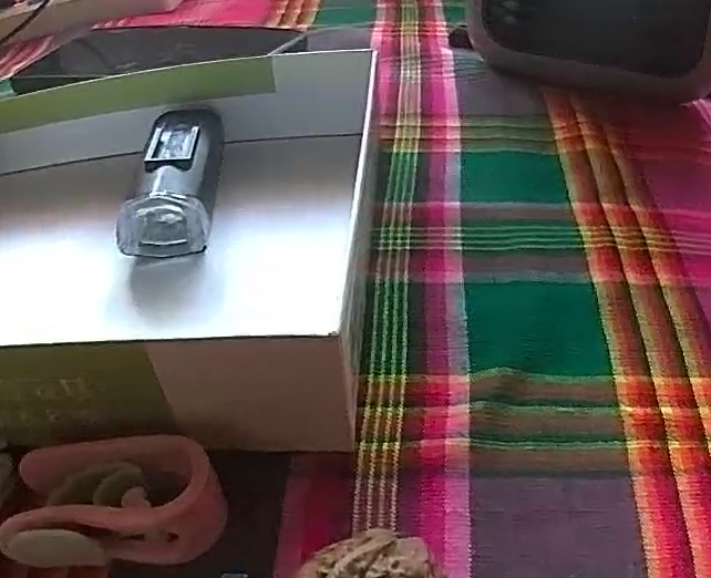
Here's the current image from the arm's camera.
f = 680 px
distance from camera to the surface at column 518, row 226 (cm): 20.7
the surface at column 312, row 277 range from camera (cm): 19.1
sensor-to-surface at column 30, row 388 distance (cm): 13.7
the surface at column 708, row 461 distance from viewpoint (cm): 13.6
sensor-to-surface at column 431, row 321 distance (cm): 17.7
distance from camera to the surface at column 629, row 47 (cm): 25.3
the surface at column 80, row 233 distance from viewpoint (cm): 22.3
